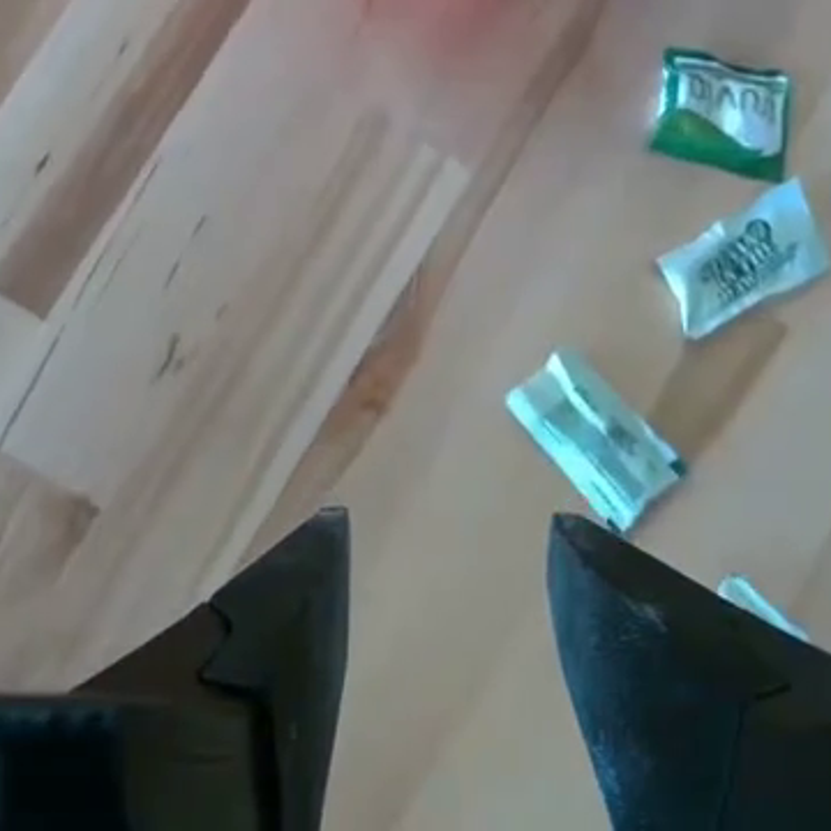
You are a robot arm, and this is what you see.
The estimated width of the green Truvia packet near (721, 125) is 3cm.
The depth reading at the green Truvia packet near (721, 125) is 25cm.
